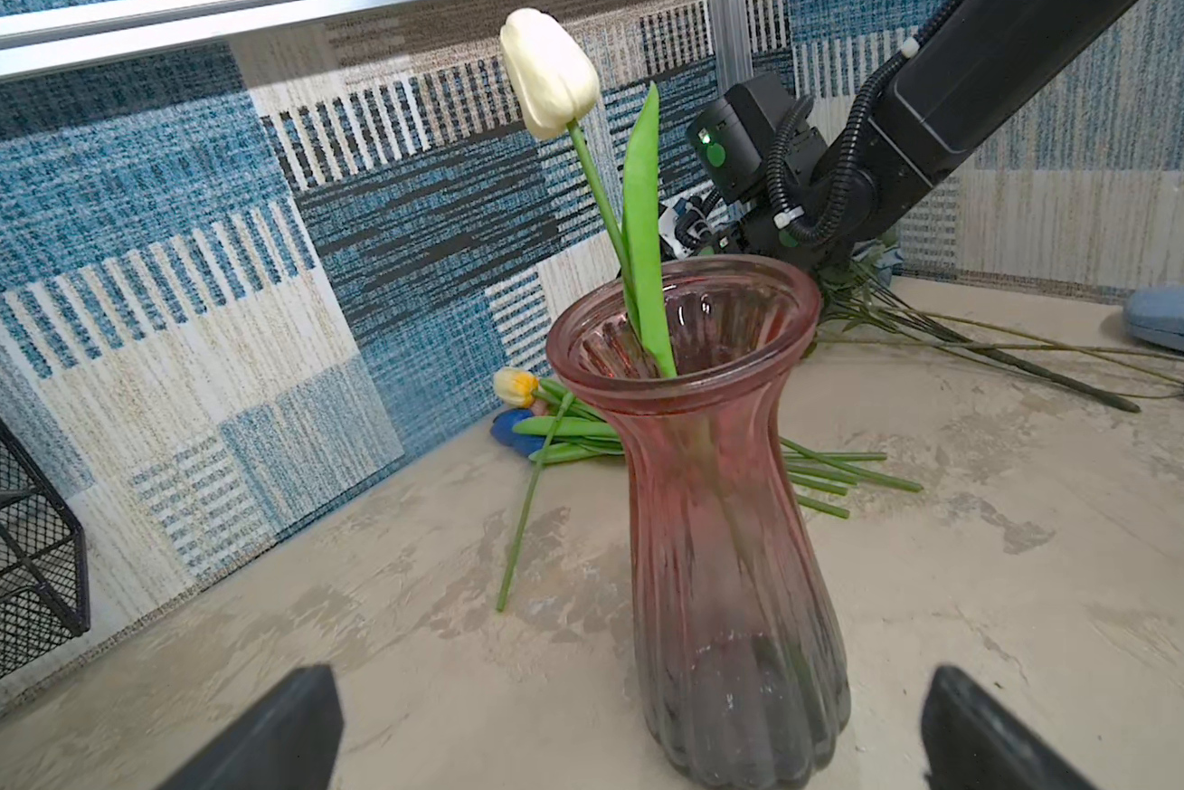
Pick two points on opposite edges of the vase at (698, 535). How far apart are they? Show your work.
Actual size ≈ 21.9 cm
Endpoints: (679, 262), (716, 786)
Size in pixels = sqrt((716 - 679)^2 + (786 - 262)^2) = 525 px
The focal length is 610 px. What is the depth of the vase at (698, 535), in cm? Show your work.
Depth = focal length * actual size / size in pixels = 610 * 21.9 / 525 = 25.4 cm
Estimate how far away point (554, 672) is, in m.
0.362
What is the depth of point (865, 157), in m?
0.340
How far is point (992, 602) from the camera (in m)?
0.338
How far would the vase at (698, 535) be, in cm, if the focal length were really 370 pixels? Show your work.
Depth = focal length * actual size / size in pixels = 370 * 21.9 / 525 = 15.4 cm
